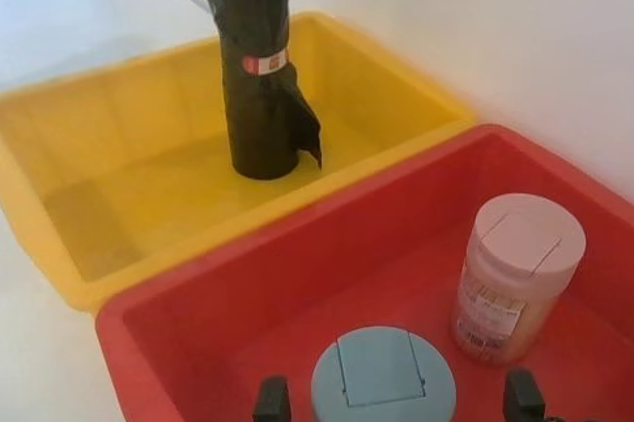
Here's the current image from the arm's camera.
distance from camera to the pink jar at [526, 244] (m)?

approximately 0.222 meters

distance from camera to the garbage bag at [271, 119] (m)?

approximately 0.323 meters

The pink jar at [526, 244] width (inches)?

approximately 1.7 inches

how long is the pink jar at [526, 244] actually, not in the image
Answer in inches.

approximately 3.4 inches

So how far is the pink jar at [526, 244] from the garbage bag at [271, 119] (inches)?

approximately 7.3 inches

